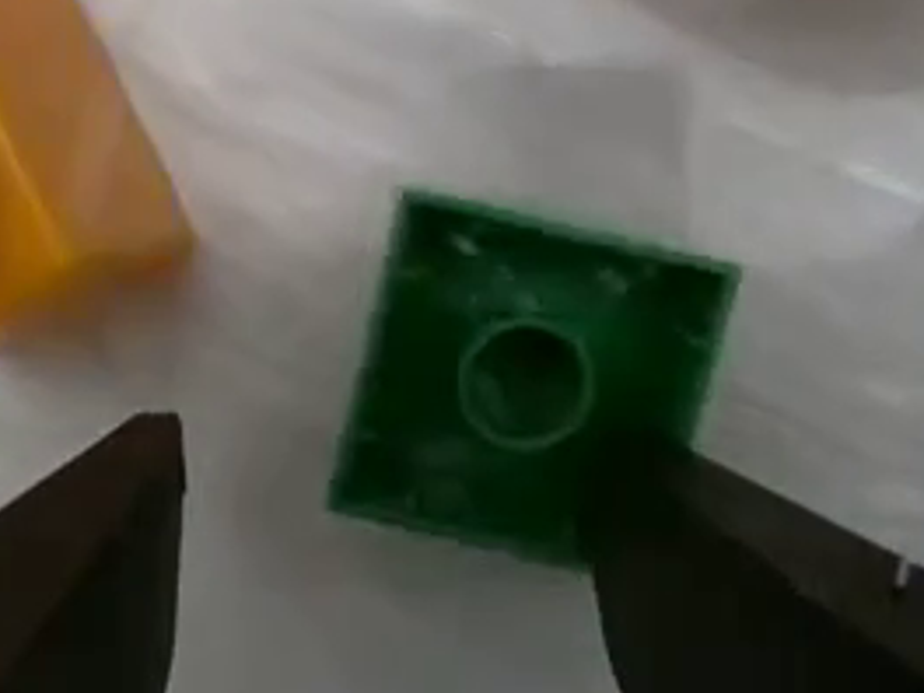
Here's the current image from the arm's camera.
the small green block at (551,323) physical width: 1.3 inches.
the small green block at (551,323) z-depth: 4.3 inches.
